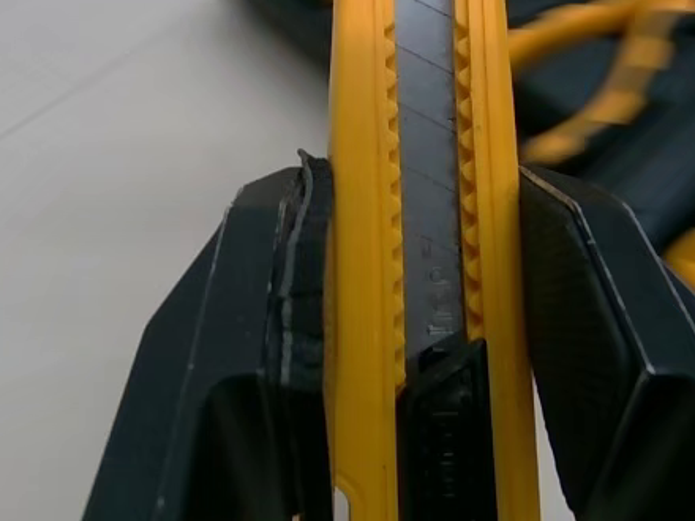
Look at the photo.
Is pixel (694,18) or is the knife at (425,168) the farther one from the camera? Pixel (694,18).
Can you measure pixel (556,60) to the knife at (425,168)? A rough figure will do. 5 inches.
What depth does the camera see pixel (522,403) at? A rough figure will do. 3 inches.
